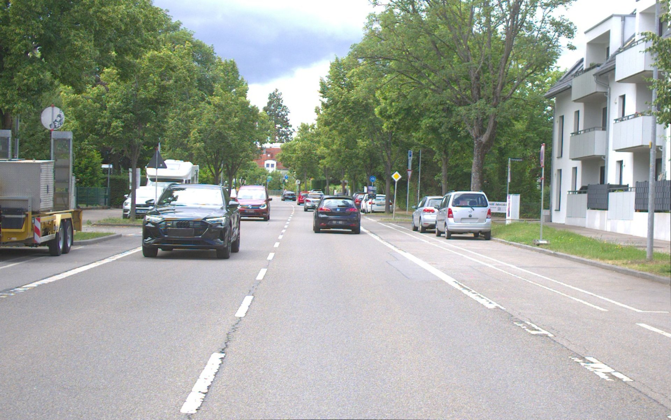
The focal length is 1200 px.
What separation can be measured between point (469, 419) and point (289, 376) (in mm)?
2097

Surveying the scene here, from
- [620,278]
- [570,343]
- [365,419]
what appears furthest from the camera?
[620,278]

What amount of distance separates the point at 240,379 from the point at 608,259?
62.3 feet

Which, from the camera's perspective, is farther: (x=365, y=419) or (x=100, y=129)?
(x=100, y=129)

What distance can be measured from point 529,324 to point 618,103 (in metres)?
44.6

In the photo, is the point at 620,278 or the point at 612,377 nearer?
the point at 612,377

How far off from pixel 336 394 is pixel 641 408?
2313mm

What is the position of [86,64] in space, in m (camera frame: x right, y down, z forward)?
(-7.36, -4.18, 35.80)

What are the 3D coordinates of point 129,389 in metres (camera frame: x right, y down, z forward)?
(-1.58, 1.41, 9.27)

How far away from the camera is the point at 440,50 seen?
2150 inches

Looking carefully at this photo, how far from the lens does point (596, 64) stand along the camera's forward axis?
58443mm

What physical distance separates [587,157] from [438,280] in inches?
1461

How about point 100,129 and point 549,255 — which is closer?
point 549,255

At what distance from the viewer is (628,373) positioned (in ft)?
35.2

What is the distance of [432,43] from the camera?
59.0 metres

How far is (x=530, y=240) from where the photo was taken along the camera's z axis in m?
37.9

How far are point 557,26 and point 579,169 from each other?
34.1 feet

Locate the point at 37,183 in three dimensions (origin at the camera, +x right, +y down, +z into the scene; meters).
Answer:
(-5.96, -0.45, 24.14)

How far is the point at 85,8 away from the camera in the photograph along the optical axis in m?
32.4

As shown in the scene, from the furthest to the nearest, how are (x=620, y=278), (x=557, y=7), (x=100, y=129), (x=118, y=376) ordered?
(x=557, y=7) > (x=100, y=129) > (x=620, y=278) > (x=118, y=376)

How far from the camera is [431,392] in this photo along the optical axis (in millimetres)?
9405

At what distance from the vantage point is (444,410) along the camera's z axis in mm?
8587

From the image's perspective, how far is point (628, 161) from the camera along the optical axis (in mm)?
51930
